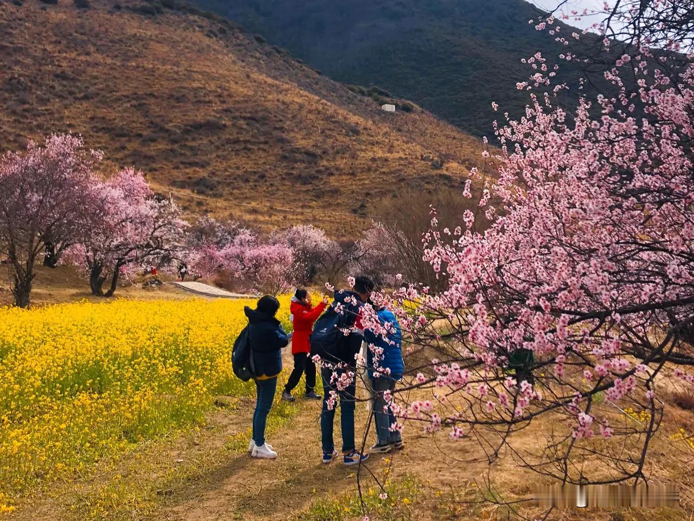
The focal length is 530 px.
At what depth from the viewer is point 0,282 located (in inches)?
852

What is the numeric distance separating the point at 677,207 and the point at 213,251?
103 feet

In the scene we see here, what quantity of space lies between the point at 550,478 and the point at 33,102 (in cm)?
5940

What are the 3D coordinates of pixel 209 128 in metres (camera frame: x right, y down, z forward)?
(-14.38, -13.75, 55.28)

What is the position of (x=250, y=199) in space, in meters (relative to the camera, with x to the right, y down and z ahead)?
(-8.24, -5.22, 45.44)

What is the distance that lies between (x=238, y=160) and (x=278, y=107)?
41.4 feet

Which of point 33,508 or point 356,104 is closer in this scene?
point 33,508

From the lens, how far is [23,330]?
11.2 metres

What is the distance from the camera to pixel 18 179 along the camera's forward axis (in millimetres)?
19609

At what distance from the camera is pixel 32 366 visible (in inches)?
346

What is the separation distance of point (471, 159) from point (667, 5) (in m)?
56.6

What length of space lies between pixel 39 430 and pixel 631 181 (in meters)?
6.90

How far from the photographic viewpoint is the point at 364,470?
18.9ft

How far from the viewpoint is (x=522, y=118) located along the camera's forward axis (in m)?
6.81

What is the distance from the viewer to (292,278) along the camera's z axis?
90.8 feet

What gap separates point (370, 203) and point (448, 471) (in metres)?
39.4

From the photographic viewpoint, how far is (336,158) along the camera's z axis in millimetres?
54094

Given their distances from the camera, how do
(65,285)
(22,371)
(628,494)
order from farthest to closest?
(65,285) → (22,371) → (628,494)

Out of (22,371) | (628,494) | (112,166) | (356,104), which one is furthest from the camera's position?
(356,104)

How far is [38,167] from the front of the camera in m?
21.1

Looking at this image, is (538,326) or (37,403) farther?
(37,403)

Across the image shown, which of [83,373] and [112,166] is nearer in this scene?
[83,373]

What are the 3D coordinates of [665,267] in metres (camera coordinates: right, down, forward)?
(1.91, 0.04, 3.19)
